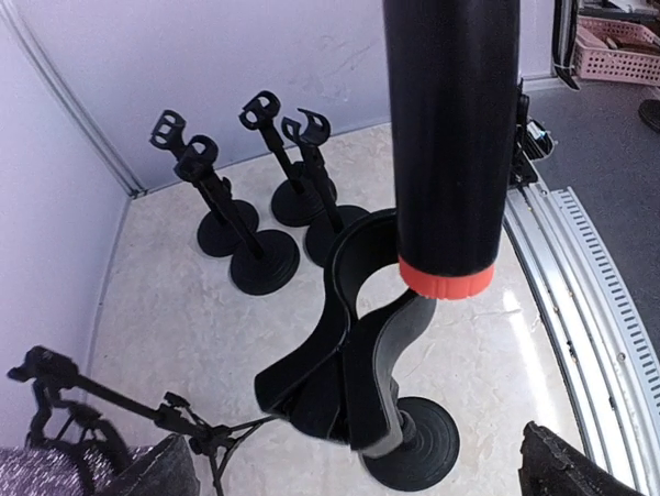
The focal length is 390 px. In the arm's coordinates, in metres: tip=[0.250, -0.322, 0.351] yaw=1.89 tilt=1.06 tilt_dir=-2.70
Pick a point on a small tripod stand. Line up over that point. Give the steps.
Small tripod stand: pixel (52, 371)
Going straight down, the gripper lands at: (423, 484)
Error right in the image: about -0.210 m
Error up in the image: about 0.042 m
Image right, in the arm's axes = (cos(yaw), sin(yaw)) = (cos(1.89), sin(1.89)) = (-0.314, 0.949)
Image up, in the arm's axes = (-sin(yaw), cos(yaw)) = (-0.949, -0.314)
Move = error right * image right + error up * image up = -0.210 * (-0.314, 0.949) + 0.042 * (-0.949, -0.314) = (0.026, -0.212) m
Target = tip + move = (0.250, -0.322) + (0.026, -0.212) = (0.276, -0.534) m
Distance to move = sqrt(0.026^2 + (-0.212)^2) = 0.214 m
Lined up before the move (within 0.02 m)? 0.214 >= 0.02, so no
